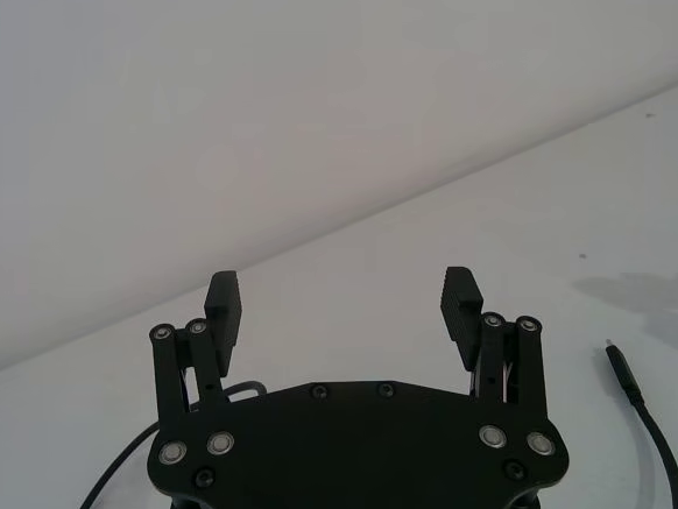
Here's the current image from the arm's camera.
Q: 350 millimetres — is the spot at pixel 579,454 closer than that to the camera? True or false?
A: true
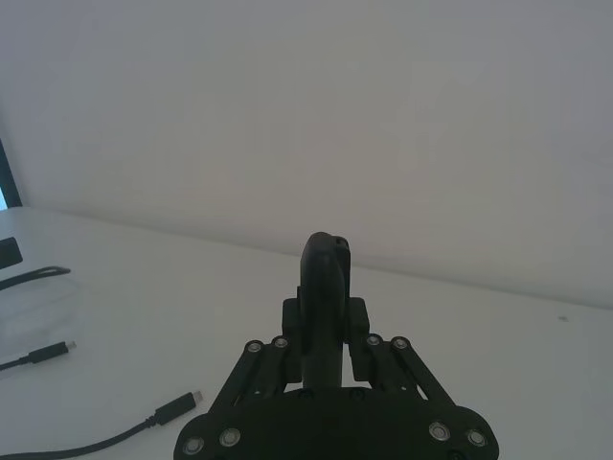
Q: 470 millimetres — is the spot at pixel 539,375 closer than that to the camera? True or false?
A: true
